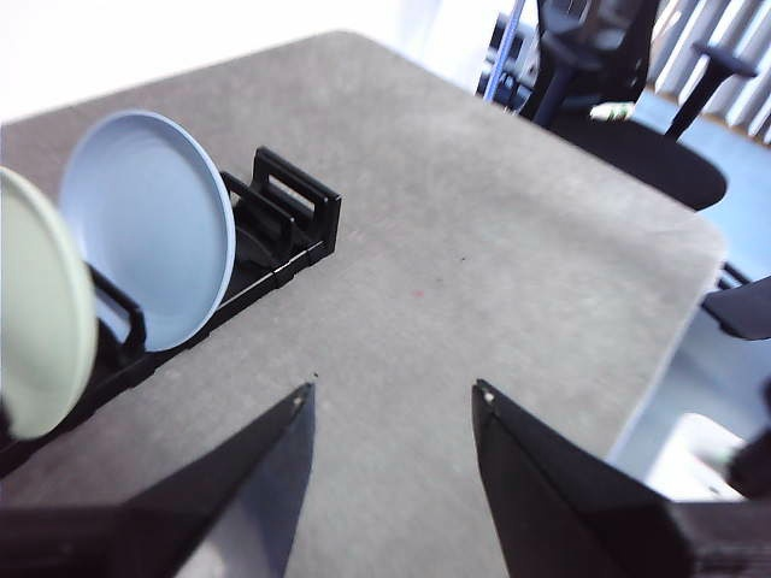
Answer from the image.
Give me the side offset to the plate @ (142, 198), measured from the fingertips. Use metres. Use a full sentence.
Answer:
The arm's lateral step to align the jaws with the plate @ (142, 198) is 0.221 metres to the left.
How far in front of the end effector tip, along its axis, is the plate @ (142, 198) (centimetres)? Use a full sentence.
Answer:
The gripper's remaining advance to be level with the plate @ (142, 198) is 36.6 centimetres.
